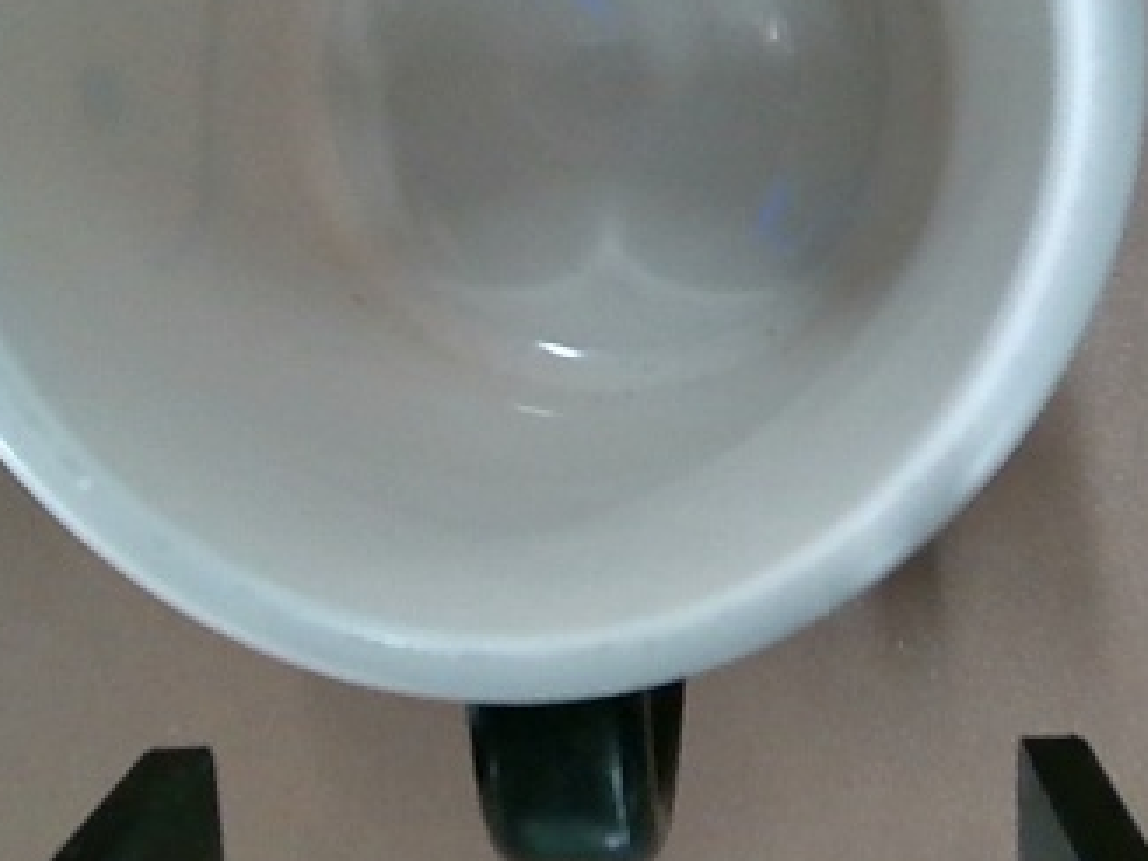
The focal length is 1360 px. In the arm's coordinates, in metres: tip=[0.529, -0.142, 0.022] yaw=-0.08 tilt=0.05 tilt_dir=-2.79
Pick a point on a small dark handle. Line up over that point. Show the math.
Small dark handle: pixel (575, 771)
Where the gripper would land: (643, 661)
Offset right in the image ≈ 0.000 m
Offset up in the image ≈ 0.018 m, after correcting for the viewing angle (in raw pixels, the point is below the landing spot)
Image right, in the arm's axes = (cos(yaw), sin(yaw)) = (cos(-0.08), sin(-0.08)) = (0.997, -0.080)
Image up, in the arm's axes = (-sin(yaw), cos(yaw)) = (0.080, 0.997)
Move = offset right * image right + offset up * image up = 0.000 * (0.997, -0.080) + 0.018 * (0.080, 0.997) = (0.001, 0.018) m
Target = tip + move = (0.529, -0.142) + (0.001, 0.018) = (0.530, -0.124) m
Length of the move = sqrt(0.001^2 + 0.018^2) = 0.018 m
Lined up before moving (within 0.02 m)? 0.018 < 0.02, so yes
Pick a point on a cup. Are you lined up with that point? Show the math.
Cup: pixel (498, 15)
Where the gripper would land: (643, 661)
Offset right in the image ≈ -0.018 m
Offset up in the image ≈ 0.090 m
Image right, in the arm's axes = (cos(yaw), sin(yaw)) = (cos(-0.08), sin(-0.08)) = (0.997, -0.080)
Image up, in the arm's axes = (-sin(yaw), cos(yaw)) = (0.080, 0.997)
Move = offset right * image right + offset up * image up = -0.018 * (0.997, -0.080) + 0.090 * (0.080, 0.997) = (-0.011, 0.091) m
Target = tip + move = (0.529, -0.142) + (-0.011, 0.091) = (0.518, -0.051) m
Length of the move = sqrt((-0.011)^2 + 0.091^2) = 0.092 m
Lined up (within 0.02 m)? 0.092 >= 0.02, so no
